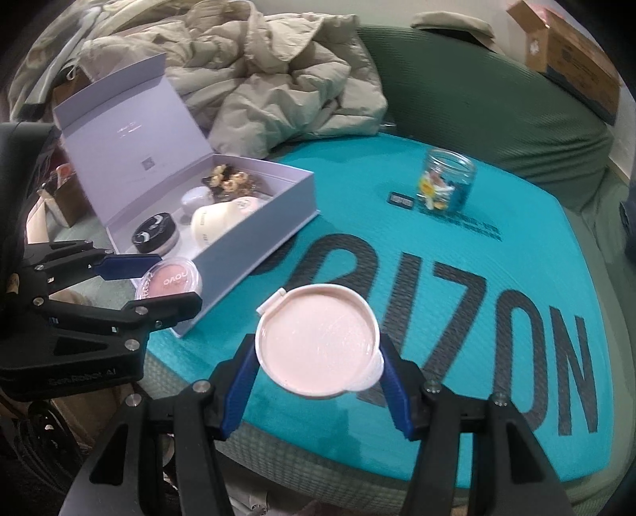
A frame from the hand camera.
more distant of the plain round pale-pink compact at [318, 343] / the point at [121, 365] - the plain round pale-pink compact at [318, 343]
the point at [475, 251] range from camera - 27 centimetres
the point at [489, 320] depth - 20 centimetres
